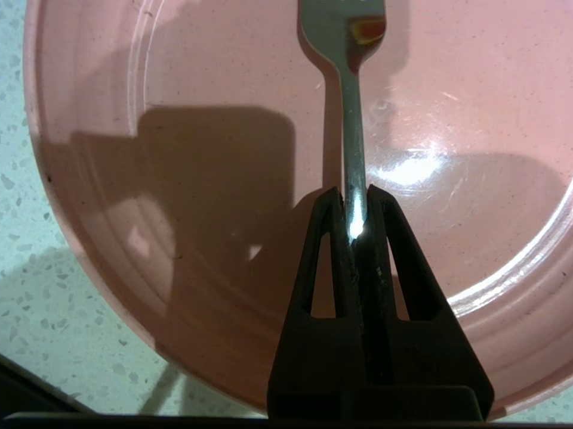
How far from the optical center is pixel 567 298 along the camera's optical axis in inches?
4.66

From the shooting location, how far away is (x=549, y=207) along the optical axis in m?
0.126

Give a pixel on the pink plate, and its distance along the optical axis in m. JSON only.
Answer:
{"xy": [530, 178], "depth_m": 0.126}

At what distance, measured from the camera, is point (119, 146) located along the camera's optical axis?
0.128 metres

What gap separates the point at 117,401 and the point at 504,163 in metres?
0.162

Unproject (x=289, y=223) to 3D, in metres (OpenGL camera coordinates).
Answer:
(0.001, -0.003, -0.133)

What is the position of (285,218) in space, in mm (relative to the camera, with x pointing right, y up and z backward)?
(0, -2, -133)

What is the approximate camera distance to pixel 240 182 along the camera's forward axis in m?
0.133

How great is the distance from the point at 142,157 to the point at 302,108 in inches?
2.16

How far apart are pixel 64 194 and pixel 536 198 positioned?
0.149 m

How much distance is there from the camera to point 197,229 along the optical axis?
13.3 cm

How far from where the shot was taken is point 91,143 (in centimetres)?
12.3

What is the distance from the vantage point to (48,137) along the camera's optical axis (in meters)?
0.114

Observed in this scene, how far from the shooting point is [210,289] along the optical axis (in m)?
0.131

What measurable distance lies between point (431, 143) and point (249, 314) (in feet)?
0.276

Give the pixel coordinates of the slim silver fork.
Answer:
(353, 120)
